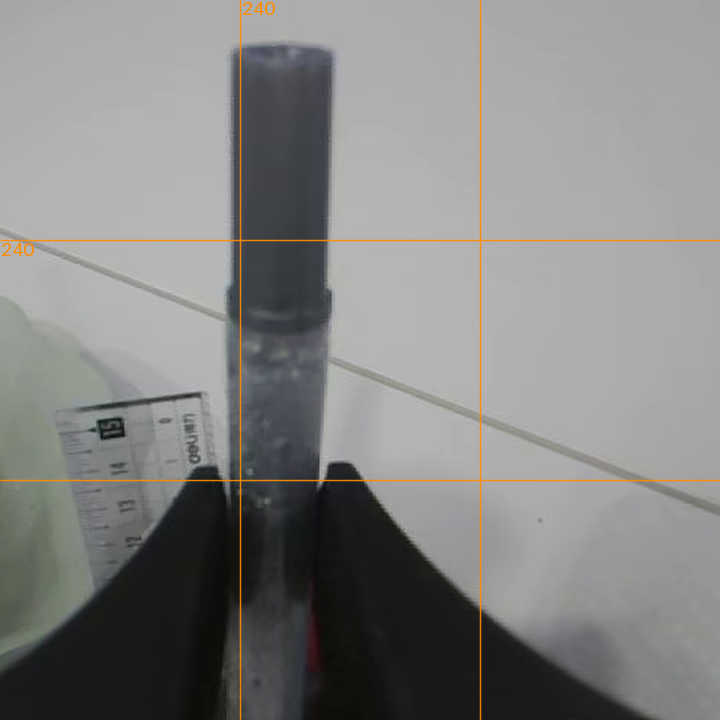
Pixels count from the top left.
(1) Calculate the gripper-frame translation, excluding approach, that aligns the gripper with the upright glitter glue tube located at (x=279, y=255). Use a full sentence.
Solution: The in-plane displacement between the gripper axis and the upright glitter glue tube located at (x=279, y=255) amounts to 0.001 meters to the right and 0.045 meters up.
